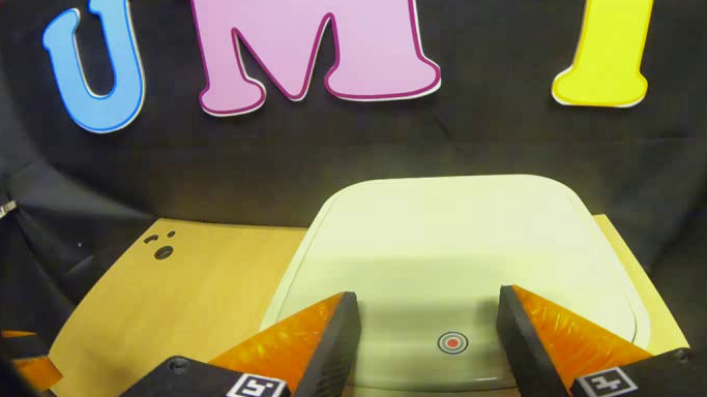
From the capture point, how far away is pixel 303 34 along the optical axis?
36.0cm

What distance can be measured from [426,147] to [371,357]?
37.0cm

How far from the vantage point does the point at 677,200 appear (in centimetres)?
42.4

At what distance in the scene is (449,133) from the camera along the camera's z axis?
433mm

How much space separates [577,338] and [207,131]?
0.555 metres

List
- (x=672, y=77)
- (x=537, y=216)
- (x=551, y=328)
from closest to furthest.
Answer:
1. (x=551, y=328)
2. (x=537, y=216)
3. (x=672, y=77)

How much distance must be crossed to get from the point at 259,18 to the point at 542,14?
0.351 metres

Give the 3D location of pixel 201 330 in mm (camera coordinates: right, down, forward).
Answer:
(-281, 266, 500)

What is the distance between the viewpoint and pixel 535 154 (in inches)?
17.11

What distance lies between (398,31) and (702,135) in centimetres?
55.9

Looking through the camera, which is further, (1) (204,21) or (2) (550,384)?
(1) (204,21)

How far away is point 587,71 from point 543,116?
0.314 ft

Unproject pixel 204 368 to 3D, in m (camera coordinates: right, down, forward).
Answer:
(-0.048, 0.059, 0.080)

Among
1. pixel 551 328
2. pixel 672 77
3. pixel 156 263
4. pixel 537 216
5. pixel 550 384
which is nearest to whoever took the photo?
pixel 550 384

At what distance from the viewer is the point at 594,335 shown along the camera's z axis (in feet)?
0.287

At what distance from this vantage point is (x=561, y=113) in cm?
37.3

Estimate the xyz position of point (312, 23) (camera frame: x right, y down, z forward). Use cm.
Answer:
(-6.1, -23.5, 34.8)

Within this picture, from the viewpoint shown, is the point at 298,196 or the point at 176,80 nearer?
the point at 176,80

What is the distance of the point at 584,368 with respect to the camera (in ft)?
0.232

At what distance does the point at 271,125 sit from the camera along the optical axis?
47.4 centimetres

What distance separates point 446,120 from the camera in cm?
41.8

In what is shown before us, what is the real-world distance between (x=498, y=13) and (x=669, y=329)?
57.5 centimetres

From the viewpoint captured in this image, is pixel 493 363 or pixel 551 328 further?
pixel 493 363
